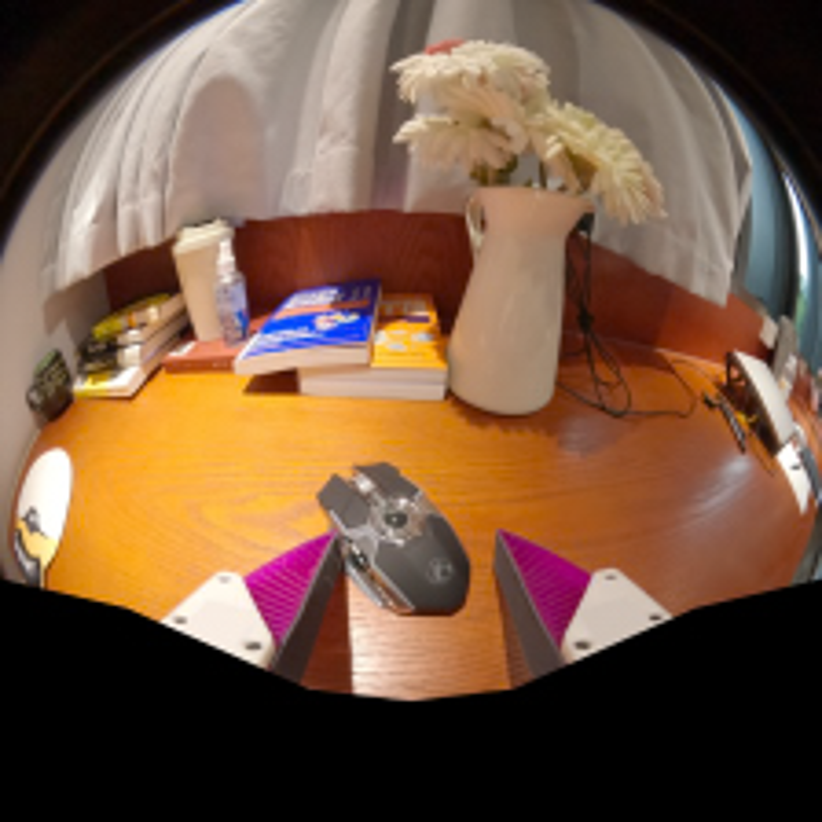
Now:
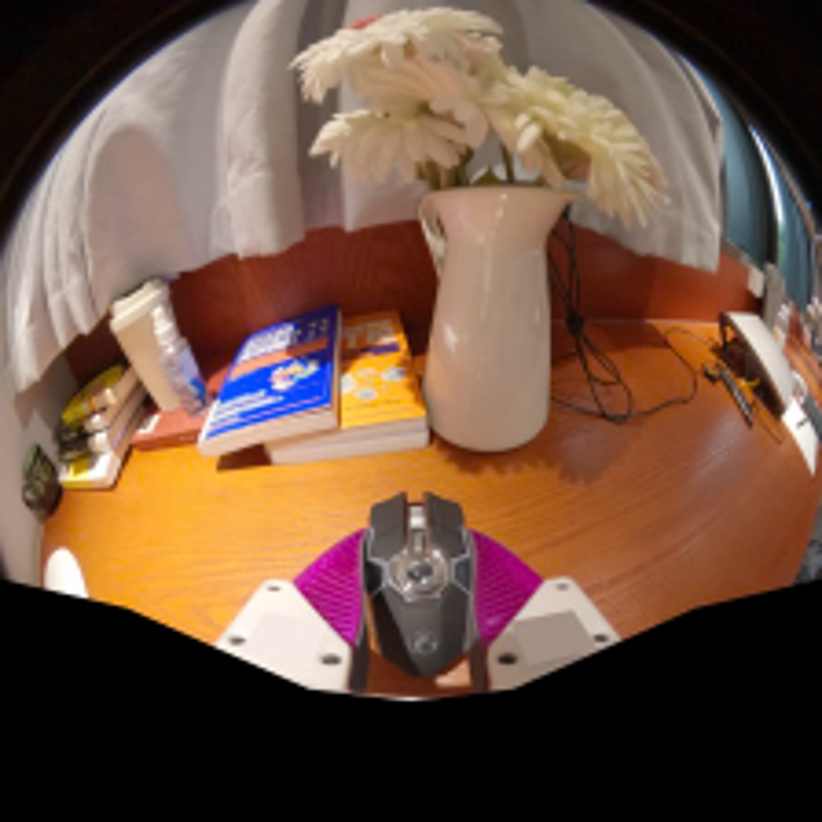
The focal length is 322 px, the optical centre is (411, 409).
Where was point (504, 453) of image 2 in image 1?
[510, 417]
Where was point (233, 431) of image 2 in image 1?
[272, 353]
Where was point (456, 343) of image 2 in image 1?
[481, 314]
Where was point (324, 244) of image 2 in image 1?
[379, 224]
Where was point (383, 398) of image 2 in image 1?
[411, 351]
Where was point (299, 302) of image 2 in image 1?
[346, 271]
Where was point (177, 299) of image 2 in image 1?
[239, 243]
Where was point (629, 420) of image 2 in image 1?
[626, 416]
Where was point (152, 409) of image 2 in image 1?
[188, 338]
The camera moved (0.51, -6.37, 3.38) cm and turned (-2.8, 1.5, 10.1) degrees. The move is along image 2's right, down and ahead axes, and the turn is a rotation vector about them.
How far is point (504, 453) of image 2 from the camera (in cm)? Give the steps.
Match in image 1: (510, 417)
Lens distortion: small
With the camera's turn undone = (510, 417) rotated by (2.8, -1.5, -10.1) degrees = (499, 385)
Shift in y = 385 - 453 = -68 px
Pixels from centre = 385 - 409 = -24 px
Depth = (focal length · move down - pixels from centre · move ahead) / shift = (322 · (-6.37) - (-24) · 3.38) / (-68) = (-2051.14 - (-81.12)) / (-68) = -1970.02 / (-68) = 29.0 cm
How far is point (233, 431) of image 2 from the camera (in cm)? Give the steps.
Match in image 1: (272, 353)
Lens distortion: too large to triangulate
Depth ≈ 25.6 cm
